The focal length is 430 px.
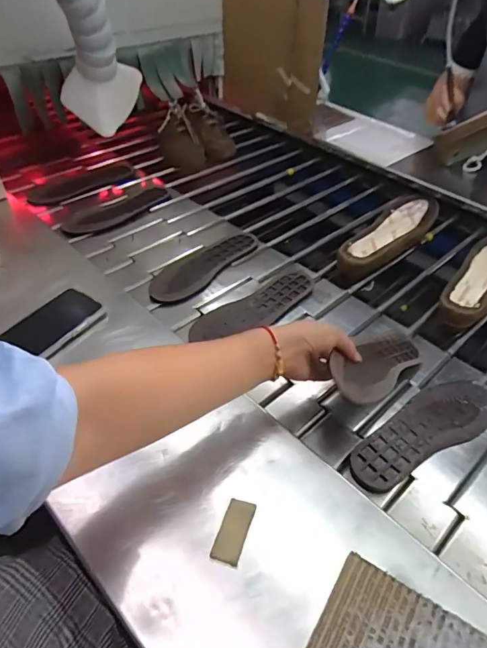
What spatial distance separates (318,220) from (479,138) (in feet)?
1.443

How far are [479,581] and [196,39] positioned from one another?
1.383 m

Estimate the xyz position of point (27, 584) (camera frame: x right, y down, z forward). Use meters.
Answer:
(-0.230, 0.278, 0.439)

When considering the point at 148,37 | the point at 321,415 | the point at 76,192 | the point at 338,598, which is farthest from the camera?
the point at 148,37

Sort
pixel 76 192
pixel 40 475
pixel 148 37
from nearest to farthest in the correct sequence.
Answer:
pixel 40 475 → pixel 76 192 → pixel 148 37

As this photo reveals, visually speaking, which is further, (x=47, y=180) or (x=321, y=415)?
(x=47, y=180)

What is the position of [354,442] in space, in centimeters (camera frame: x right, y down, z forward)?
(14.0, 15.0, 53.0)

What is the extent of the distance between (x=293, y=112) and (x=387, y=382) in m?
0.967

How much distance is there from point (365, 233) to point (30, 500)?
0.741 meters

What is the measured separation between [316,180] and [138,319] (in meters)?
0.684

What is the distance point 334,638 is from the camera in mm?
343

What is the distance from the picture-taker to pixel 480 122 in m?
1.022

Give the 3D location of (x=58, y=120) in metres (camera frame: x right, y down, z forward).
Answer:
(-0.472, -0.517, 1.112)

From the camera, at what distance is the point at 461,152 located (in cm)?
104.7

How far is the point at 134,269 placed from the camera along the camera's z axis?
2.578ft

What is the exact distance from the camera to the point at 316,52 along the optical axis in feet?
3.597

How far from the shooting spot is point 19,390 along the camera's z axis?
0.258 meters

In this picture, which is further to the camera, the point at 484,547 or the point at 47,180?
the point at 47,180

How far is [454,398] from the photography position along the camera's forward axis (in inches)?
23.05

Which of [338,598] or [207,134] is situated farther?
[207,134]

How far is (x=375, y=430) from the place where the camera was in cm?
53.7

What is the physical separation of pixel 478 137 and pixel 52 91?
1002 mm

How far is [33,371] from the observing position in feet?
0.887
